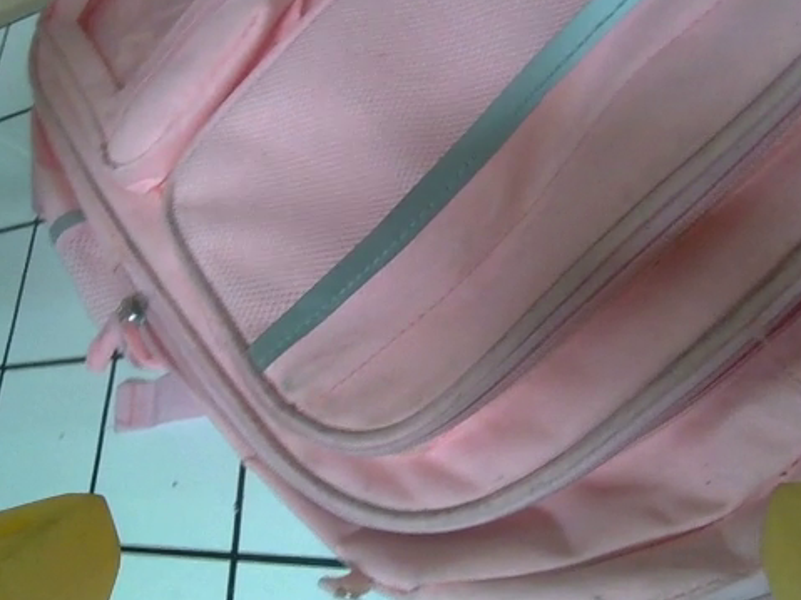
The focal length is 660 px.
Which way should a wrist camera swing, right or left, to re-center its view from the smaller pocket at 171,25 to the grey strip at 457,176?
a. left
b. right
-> b
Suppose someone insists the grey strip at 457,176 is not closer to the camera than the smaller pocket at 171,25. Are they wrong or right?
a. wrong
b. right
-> a
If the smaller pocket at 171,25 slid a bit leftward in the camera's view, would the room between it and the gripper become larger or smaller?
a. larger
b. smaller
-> a
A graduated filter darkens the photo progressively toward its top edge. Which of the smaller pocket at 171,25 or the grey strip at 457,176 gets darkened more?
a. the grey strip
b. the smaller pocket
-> b
